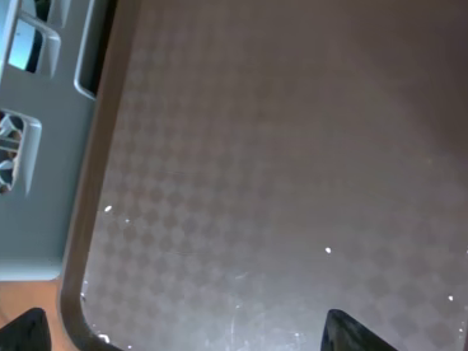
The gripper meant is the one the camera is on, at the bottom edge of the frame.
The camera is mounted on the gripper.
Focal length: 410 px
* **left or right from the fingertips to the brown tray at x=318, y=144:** right
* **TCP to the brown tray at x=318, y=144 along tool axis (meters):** 0.188
